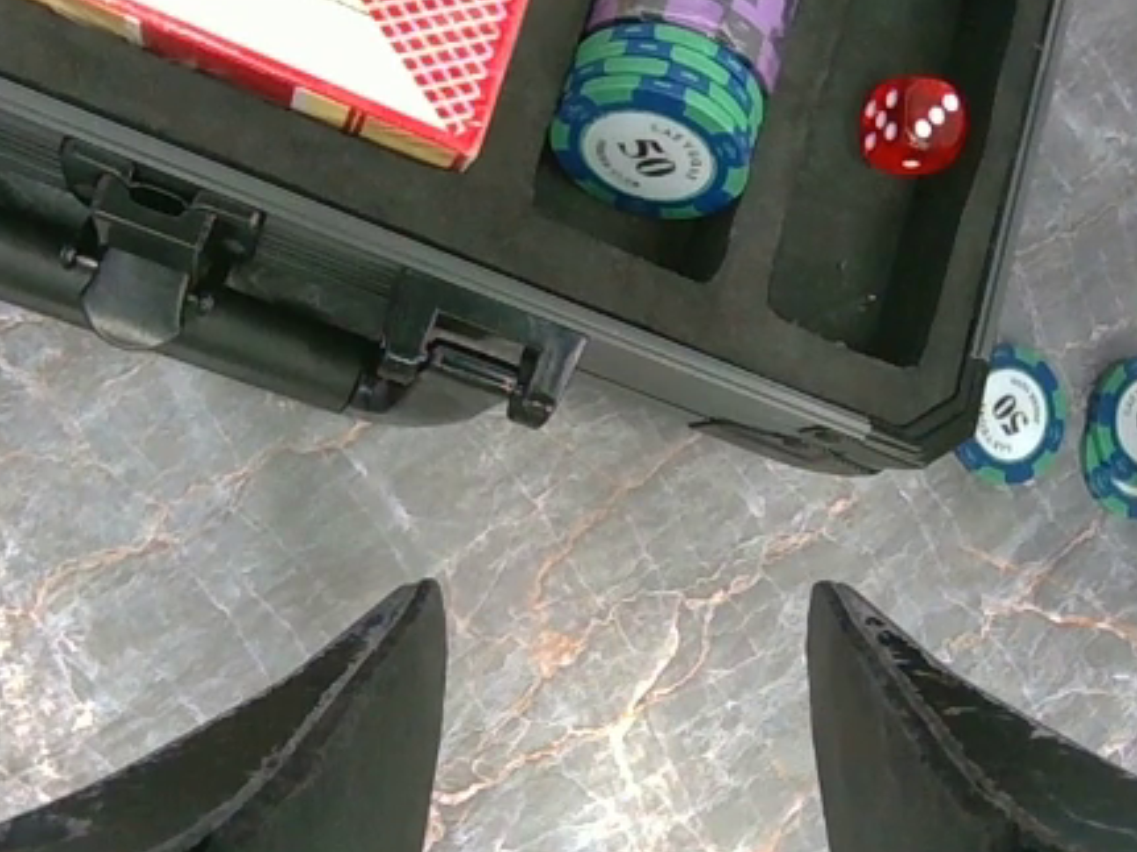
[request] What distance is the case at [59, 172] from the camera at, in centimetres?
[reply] 19.9 cm.
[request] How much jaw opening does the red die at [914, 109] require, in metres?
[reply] 0.023 m.
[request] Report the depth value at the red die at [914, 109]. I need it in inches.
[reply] 10.0 in.
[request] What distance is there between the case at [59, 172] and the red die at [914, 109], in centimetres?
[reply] 17.4 cm.
